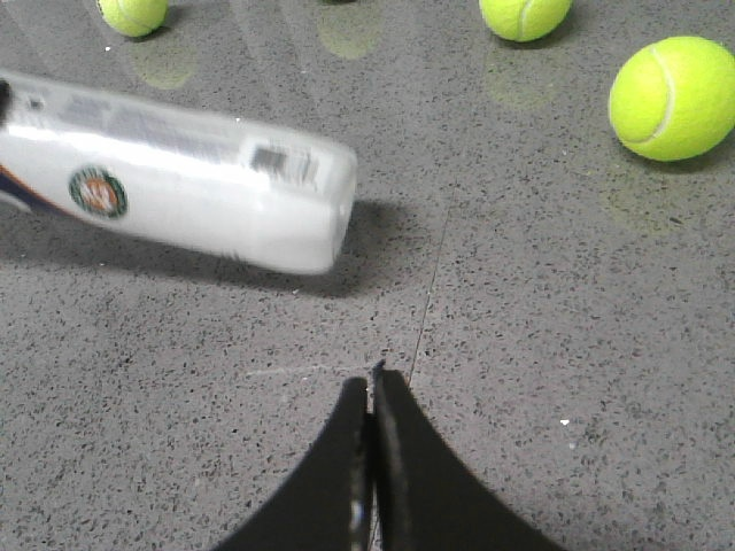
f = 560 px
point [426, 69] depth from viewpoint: 454 mm
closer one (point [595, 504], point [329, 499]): point [329, 499]
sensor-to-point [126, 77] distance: 567 mm
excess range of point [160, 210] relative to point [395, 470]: 194 mm
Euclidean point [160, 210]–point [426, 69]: 267 mm
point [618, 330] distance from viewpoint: 267 mm
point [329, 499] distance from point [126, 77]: 591 mm
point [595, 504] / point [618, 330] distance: 83 mm
